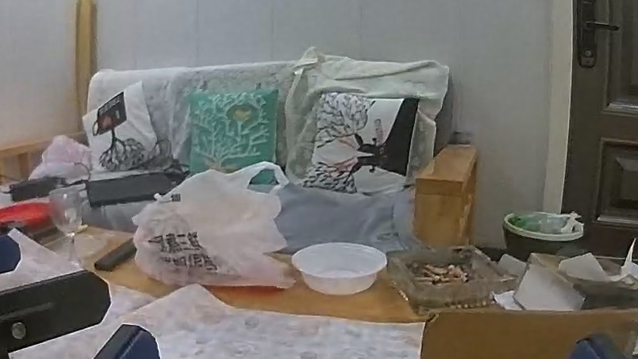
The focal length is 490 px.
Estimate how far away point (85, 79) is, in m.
2.27
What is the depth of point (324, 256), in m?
0.76
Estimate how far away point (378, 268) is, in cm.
71.1
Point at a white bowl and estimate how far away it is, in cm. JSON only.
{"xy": [336, 268], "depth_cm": 73.0}
